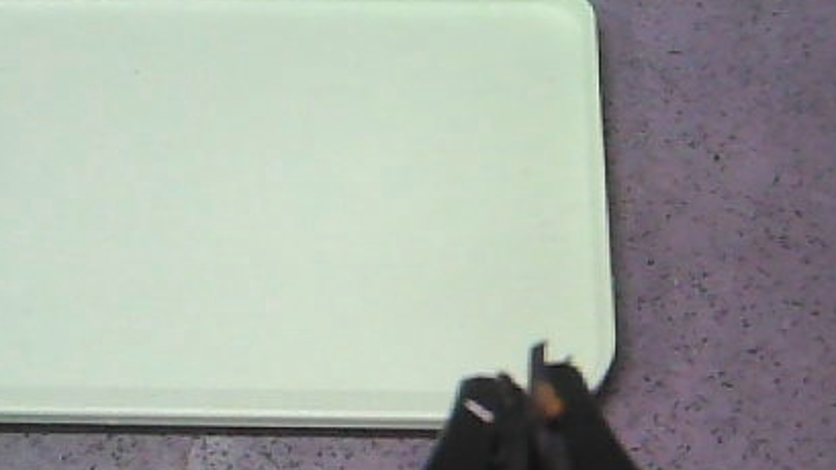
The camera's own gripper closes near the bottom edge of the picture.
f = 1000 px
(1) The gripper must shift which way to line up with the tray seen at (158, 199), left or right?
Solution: left
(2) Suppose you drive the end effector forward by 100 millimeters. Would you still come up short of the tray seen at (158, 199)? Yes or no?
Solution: yes
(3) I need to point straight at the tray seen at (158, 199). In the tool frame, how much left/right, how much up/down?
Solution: left 145 millimeters; down 81 millimeters
